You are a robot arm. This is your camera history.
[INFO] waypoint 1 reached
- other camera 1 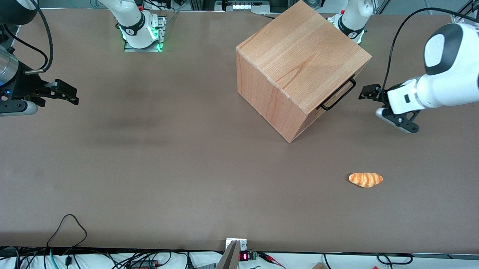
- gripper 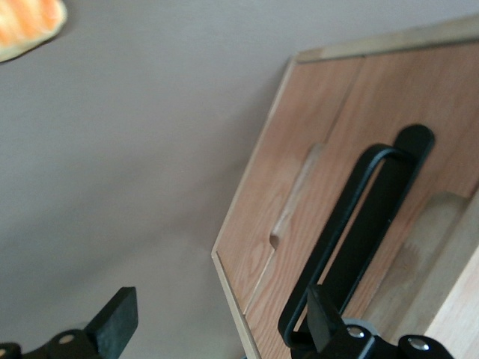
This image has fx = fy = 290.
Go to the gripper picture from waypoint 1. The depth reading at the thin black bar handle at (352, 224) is 20.5cm.
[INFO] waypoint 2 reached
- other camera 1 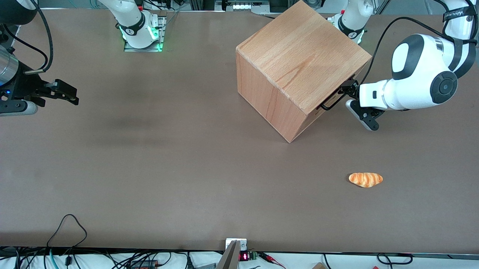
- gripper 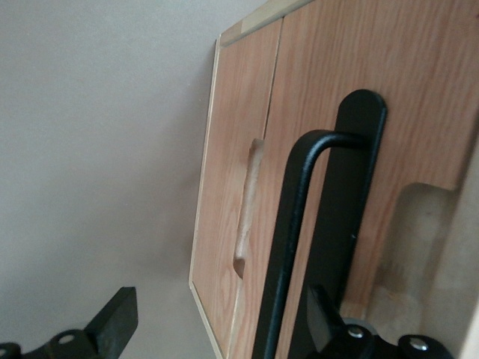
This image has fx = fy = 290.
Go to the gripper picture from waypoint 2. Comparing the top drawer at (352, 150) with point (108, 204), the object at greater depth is point (108, 204).
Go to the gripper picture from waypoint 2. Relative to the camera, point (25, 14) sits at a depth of 26.8cm.
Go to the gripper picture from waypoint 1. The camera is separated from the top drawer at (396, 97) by 22.0cm.
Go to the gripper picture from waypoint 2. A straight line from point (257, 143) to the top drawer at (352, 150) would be 10.3cm long.
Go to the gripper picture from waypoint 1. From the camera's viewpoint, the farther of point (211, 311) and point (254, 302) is point (211, 311).
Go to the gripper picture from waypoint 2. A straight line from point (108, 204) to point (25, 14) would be 19.8cm long.
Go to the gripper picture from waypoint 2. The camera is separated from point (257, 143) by 22.8cm.
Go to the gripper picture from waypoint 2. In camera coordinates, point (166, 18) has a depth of 30.7cm.
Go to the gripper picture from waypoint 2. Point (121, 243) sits 35.4cm from the camera.
